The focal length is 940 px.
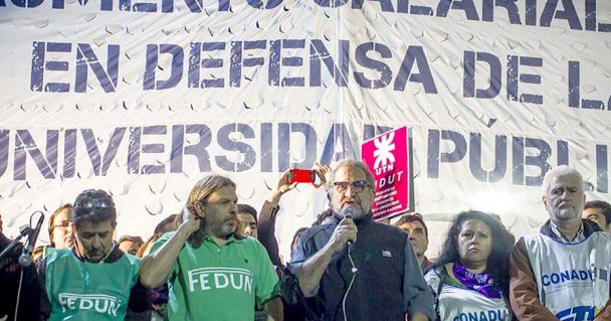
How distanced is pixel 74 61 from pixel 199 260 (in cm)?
262

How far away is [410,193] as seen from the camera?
4.67 metres

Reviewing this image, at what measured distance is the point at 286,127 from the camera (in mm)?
5672

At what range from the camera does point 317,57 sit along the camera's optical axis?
19.0ft

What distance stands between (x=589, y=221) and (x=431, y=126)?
176 cm

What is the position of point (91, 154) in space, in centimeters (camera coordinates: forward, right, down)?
(569, -128, -4)

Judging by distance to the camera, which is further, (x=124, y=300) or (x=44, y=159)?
(x=44, y=159)

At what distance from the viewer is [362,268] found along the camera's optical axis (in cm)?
376

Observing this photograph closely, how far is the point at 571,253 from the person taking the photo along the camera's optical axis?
3946 millimetres

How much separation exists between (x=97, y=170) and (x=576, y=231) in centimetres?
293

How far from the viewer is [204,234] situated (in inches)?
149

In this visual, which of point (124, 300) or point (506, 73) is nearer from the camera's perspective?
point (124, 300)

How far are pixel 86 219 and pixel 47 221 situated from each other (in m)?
1.83

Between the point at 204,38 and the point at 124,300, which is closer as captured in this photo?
the point at 124,300

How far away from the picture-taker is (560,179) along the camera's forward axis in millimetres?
4043

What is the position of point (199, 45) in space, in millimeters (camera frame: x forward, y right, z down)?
(5895, -659, -713)

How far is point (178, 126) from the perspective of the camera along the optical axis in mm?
5708

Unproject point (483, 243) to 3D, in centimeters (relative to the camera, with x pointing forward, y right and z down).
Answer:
(411, 78, 36)

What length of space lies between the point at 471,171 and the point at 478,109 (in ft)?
1.34

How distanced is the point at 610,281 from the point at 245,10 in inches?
118

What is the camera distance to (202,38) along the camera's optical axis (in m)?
5.91
